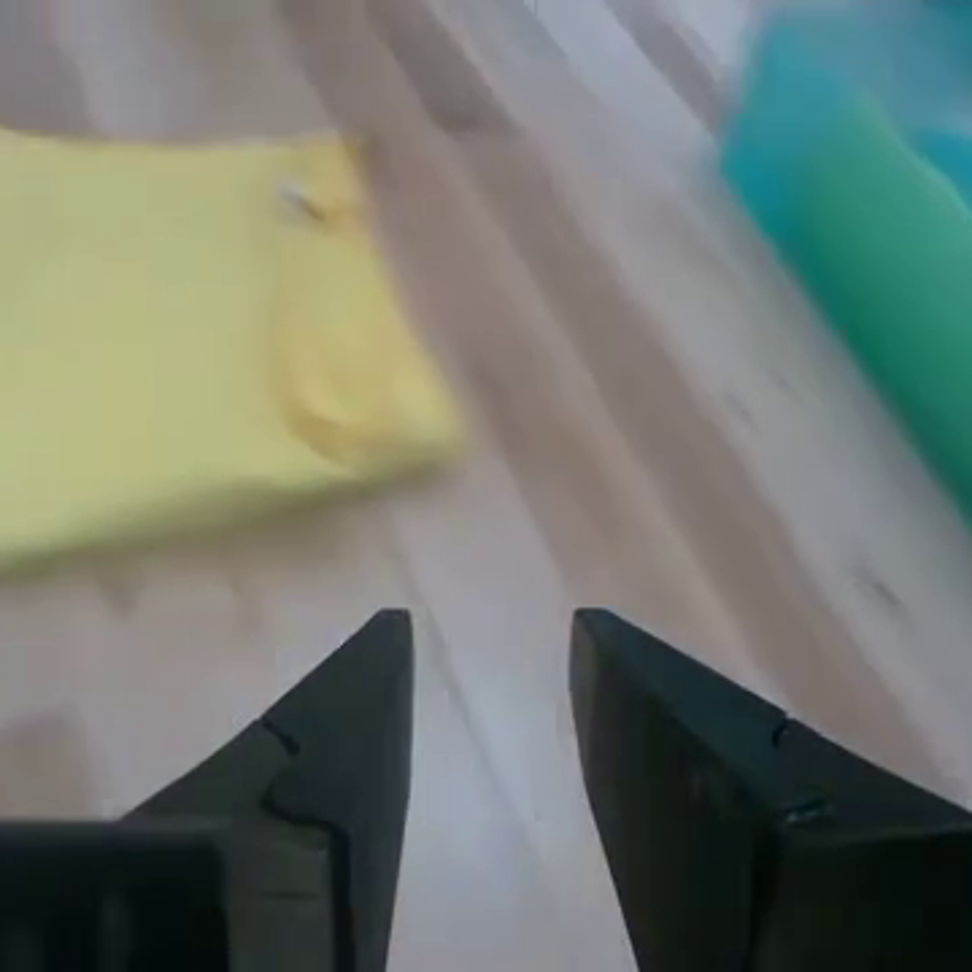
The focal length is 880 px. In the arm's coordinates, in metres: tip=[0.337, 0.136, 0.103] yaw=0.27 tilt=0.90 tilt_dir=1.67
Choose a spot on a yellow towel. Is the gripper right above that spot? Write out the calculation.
Yellow towel: at (163, 368)
Spot straight below the gripper: (346, 810)
Offset right in the picture ~ -0.058 m
Offset up in the picture ~ 0.119 m
Picture right, in the arm's axes = (cos(yaw), sin(yaw)) = (cos(0.27), sin(0.27)) = (0.964, 0.267)
Picture up, in the arm's axes = (-sin(yaw), cos(yaw)) = (-0.267, 0.964)
Move = offset right * picture right + offset up * picture up = -0.058 * (0.964, 0.267) + 0.119 * (-0.267, 0.964) = (-0.088, 0.099) m
New position = tip + move = (0.337, 0.136) + (-0.088, 0.099) = (0.249, 0.235) m
Length of the move = sqrt((-0.088)**2 + 0.099**2) = 0.132 m
Lined up (within 0.02 m)? 0.132 >= 0.02, so no
